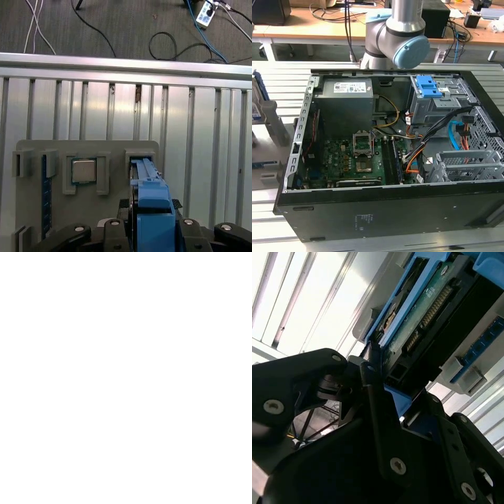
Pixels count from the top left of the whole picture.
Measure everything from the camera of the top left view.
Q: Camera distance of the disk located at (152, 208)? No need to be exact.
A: Roughly 12 cm from the viewpoint.
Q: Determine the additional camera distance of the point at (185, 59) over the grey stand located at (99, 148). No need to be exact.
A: Around 86 cm, I think.
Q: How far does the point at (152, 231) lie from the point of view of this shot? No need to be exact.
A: The depth is 12 cm.
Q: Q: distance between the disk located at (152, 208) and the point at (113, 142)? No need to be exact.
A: It comes to 18 cm.
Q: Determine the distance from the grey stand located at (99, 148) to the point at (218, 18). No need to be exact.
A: Somewhere around 121 cm.
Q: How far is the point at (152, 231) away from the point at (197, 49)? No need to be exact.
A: Roughly 122 cm in a straight line.
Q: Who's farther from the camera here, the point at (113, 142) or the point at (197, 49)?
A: I think the point at (197, 49).
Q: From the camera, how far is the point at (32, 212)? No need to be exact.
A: 30 cm from the camera.
